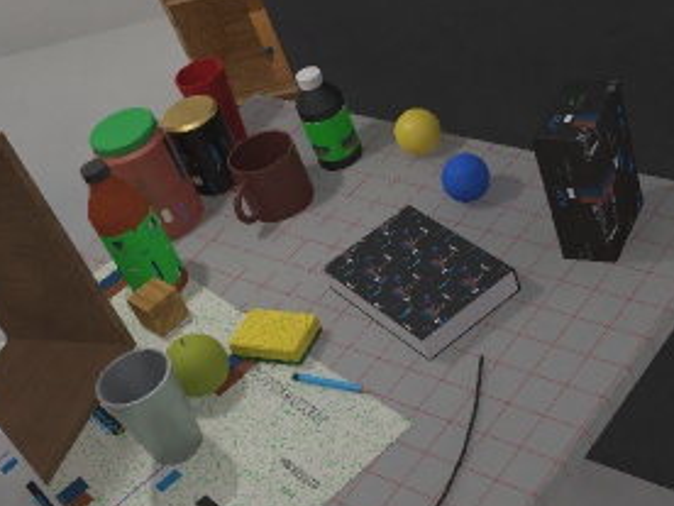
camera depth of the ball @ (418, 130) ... 1.5 m
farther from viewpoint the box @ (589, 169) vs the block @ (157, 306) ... the block
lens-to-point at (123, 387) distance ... 1.3 m
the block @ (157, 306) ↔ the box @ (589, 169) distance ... 0.5 m
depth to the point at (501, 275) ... 1.3 m
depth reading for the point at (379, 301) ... 1.3 m
